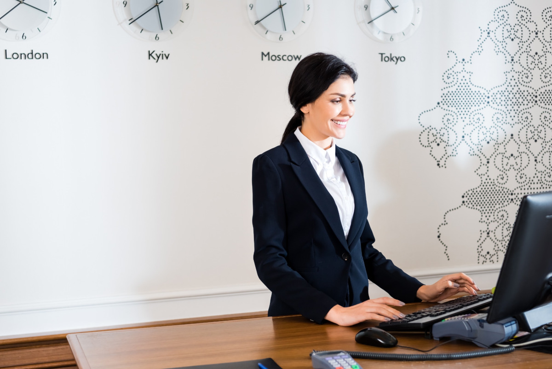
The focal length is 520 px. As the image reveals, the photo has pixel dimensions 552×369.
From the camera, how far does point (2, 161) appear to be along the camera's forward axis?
9.02 ft

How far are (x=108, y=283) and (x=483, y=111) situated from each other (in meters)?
2.60

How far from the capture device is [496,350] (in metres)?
1.22

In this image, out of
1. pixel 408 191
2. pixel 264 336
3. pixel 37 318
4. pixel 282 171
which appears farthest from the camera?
pixel 408 191

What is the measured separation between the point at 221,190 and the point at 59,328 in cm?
116

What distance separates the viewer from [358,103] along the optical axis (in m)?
3.27

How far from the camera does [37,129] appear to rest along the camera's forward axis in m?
2.78

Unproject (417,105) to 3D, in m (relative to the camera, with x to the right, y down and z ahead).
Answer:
(0.92, -0.51, 3.36)

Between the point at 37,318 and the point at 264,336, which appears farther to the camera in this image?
the point at 37,318

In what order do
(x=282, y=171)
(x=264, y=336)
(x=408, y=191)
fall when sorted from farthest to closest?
(x=408, y=191), (x=282, y=171), (x=264, y=336)

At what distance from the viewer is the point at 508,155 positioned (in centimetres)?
352

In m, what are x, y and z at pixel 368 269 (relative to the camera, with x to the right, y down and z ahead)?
(0.36, 0.33, 2.03)

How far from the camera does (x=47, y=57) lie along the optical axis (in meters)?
2.77

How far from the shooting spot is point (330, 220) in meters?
1.76

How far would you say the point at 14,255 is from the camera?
2768 mm

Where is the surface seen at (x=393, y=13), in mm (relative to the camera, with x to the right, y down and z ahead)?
(743, -1075, 3271)

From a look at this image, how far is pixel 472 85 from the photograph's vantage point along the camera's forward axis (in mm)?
3432

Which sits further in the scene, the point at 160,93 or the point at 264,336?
the point at 160,93

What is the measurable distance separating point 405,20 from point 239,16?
1068mm

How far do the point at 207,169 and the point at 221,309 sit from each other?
836mm

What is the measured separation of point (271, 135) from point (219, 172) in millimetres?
392

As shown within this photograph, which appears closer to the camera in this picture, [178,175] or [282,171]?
[282,171]

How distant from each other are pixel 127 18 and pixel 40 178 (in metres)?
0.99
